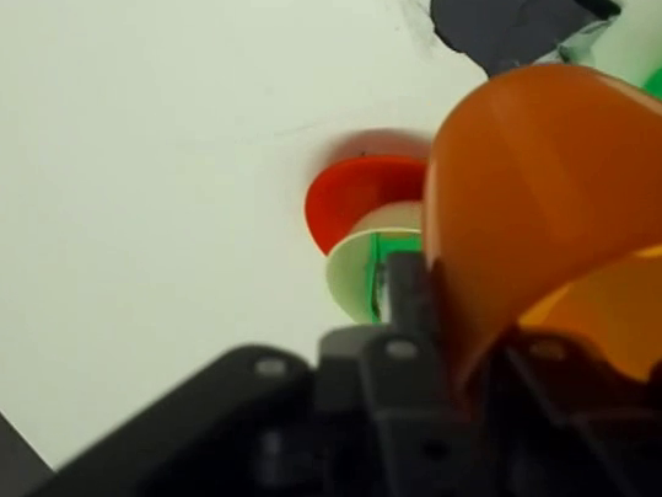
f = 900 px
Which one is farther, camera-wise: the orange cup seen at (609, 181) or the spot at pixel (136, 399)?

The spot at pixel (136, 399), it's more distant.

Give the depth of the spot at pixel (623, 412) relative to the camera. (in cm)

Its depth is about 11.0 cm.

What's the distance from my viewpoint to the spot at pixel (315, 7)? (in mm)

Estimated at 354 mm.

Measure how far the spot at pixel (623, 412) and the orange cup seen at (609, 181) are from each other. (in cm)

About 3.7 cm apart.

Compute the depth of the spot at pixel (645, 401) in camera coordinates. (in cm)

It's roughly 12.6 cm from the lens.

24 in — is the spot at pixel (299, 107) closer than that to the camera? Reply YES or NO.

YES

